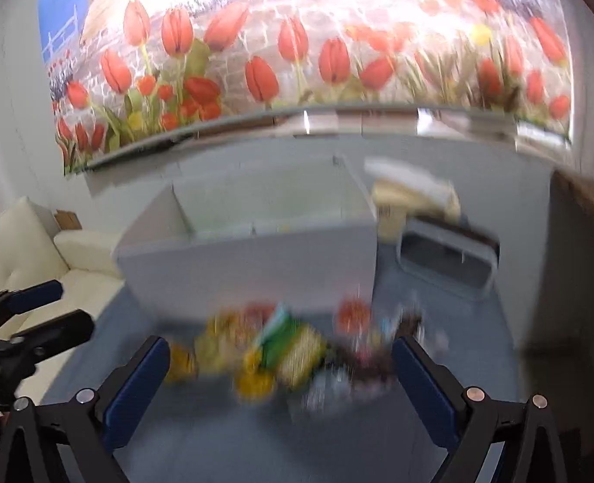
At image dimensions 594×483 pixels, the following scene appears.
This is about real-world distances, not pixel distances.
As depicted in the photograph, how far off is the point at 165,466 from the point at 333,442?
0.516ft

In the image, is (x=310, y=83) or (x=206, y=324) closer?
(x=206, y=324)

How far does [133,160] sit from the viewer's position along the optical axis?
64.8cm

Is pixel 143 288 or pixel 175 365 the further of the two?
pixel 143 288

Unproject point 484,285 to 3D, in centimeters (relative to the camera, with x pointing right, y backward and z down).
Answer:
(23.4, -27.0, 4.9)

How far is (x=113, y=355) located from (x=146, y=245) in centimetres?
15.8

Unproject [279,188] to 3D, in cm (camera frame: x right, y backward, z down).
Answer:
(-2.8, -42.6, -8.6)

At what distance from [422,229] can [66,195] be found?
1.274 m

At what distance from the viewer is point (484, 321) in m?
0.249

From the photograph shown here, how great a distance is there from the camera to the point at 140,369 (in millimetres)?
71

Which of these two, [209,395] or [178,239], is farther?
[178,239]

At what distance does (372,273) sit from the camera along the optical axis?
26.9 centimetres

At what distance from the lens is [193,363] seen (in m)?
0.248

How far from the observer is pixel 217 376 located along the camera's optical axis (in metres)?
0.242

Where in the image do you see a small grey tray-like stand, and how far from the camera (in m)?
(448, 256), 0.334 m

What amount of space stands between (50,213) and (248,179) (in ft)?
4.226

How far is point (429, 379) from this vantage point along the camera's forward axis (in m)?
0.072

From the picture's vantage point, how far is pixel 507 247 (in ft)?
1.683
